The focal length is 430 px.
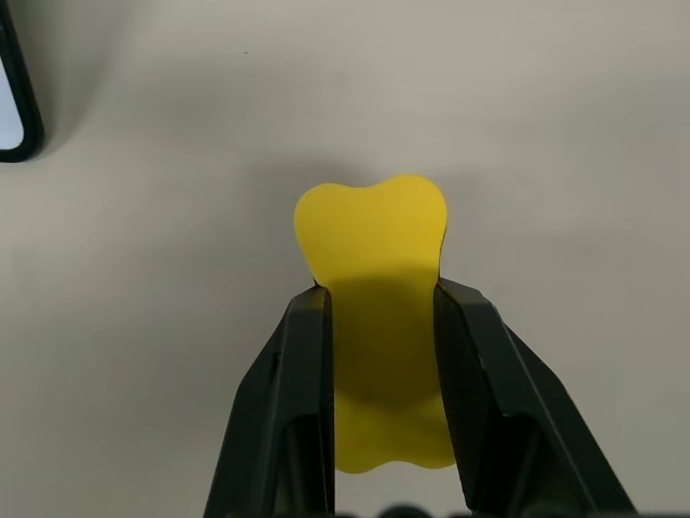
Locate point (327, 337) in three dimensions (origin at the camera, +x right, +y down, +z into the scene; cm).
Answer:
(-0.2, 1.4, 7.7)

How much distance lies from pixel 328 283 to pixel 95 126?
95 mm

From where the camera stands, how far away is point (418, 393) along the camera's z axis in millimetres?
92

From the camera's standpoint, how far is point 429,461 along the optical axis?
0.092 metres

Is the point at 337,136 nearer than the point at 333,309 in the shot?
No

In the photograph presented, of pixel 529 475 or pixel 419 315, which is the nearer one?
pixel 529 475

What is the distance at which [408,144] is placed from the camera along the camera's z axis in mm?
134

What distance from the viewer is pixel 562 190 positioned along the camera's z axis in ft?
0.450

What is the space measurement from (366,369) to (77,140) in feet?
0.374

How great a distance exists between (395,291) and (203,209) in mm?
72

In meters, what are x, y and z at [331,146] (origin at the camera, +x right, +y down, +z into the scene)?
(-0.002, -0.035, 0.133)

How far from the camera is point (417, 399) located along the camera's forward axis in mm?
92

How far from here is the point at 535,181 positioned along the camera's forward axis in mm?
136

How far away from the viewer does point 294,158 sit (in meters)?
0.132

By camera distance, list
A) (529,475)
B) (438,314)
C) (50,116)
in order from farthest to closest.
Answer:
(50,116), (438,314), (529,475)

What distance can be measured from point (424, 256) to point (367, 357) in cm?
2.5

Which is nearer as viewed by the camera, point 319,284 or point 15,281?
point 319,284

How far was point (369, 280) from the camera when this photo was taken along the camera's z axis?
0.092 m

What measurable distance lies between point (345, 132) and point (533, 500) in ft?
0.350

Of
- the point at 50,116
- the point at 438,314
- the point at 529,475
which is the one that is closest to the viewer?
the point at 529,475

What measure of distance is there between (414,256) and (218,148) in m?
0.075

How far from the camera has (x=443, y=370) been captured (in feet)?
0.284

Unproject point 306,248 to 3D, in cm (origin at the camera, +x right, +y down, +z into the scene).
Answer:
(-0.7, -0.2, 9.4)
